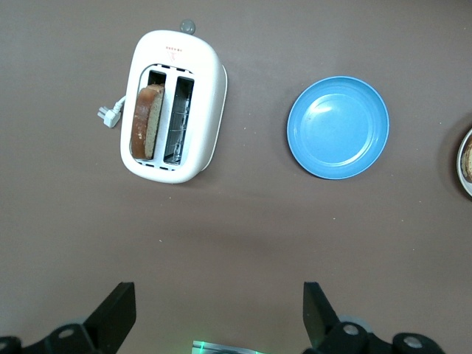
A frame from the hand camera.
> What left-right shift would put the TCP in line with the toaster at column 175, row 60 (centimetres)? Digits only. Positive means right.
-7.9
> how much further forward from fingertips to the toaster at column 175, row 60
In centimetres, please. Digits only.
25.7
